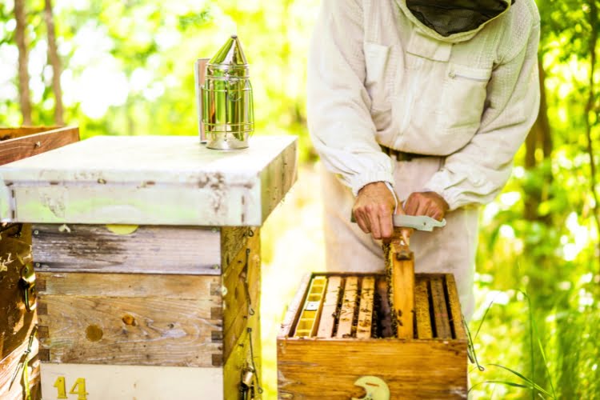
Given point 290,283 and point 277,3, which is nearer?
point 290,283

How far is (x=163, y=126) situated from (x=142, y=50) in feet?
3.59

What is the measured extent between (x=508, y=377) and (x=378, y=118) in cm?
152

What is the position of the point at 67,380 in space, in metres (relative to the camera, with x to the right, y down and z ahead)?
(-0.53, 0.41, 1.47)

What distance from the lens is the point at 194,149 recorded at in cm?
170

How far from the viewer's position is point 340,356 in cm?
135

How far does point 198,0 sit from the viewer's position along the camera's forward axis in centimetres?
357

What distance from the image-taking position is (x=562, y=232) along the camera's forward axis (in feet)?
12.3

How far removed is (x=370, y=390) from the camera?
4.44ft

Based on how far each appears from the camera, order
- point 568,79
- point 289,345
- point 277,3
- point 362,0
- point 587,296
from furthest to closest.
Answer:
1. point 277,3
2. point 568,79
3. point 587,296
4. point 362,0
5. point 289,345

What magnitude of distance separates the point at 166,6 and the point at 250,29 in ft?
3.58

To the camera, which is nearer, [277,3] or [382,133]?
[382,133]

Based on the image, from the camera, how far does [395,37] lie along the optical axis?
6.29 ft

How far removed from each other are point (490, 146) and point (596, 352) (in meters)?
1.16

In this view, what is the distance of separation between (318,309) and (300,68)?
15.6ft

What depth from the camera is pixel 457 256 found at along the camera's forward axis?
2.16 m

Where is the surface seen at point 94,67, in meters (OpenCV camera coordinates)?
(-1.27, -0.82, 3.96)

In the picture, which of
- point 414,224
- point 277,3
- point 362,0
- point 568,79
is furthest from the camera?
point 277,3

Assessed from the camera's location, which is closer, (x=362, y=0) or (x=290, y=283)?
(x=362, y=0)

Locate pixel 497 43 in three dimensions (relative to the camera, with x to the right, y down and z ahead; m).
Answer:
(0.59, -0.47, 1.93)

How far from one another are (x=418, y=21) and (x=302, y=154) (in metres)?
5.75

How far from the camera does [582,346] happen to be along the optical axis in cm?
257

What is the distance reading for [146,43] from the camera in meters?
4.02
